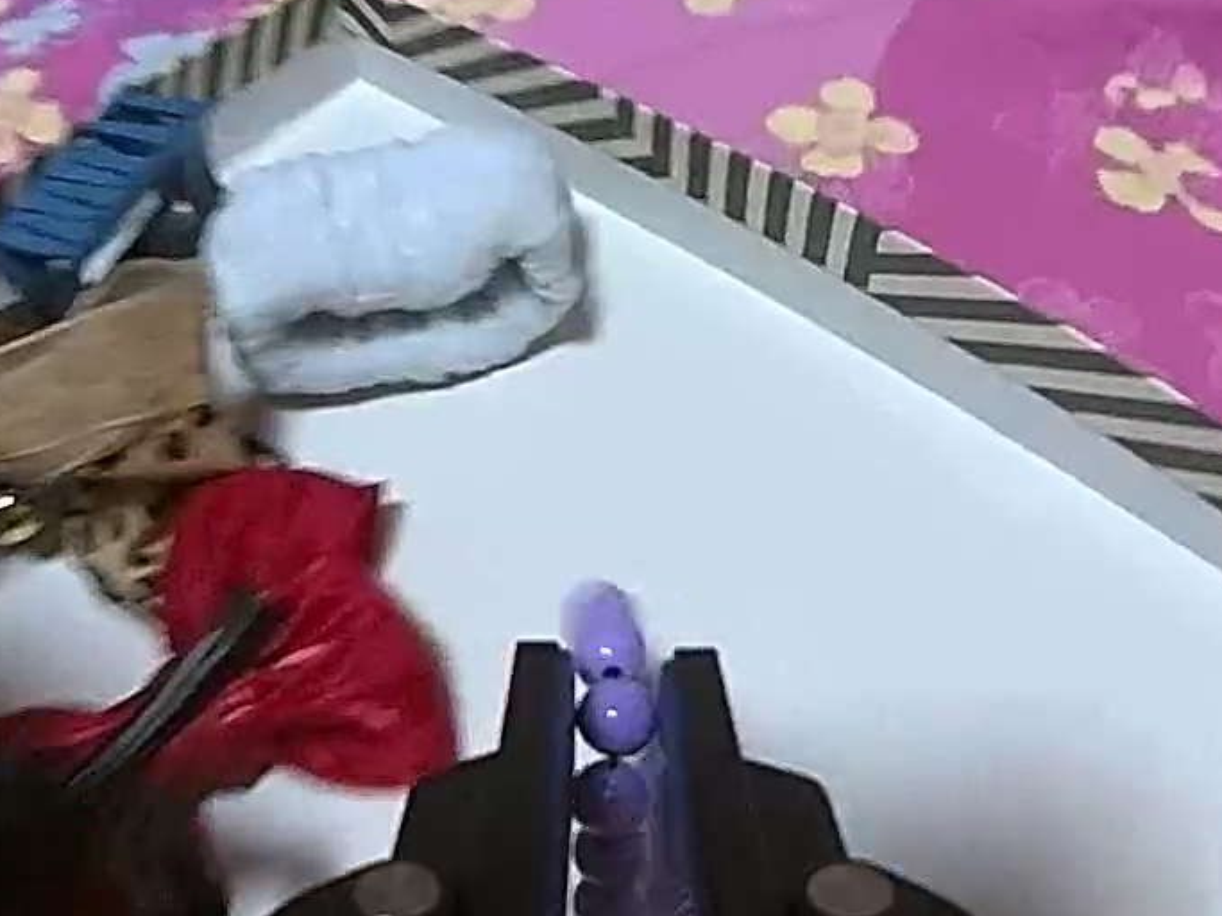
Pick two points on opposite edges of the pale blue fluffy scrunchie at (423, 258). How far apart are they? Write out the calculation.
Real size ≈ 5.5 cm
Opposite edges: (369, 149), (418, 385)
Apparent size = √((418 − 369)² + (385 − 149)²) = 241 px
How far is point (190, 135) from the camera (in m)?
0.245
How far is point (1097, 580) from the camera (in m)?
0.203
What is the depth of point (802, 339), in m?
0.247
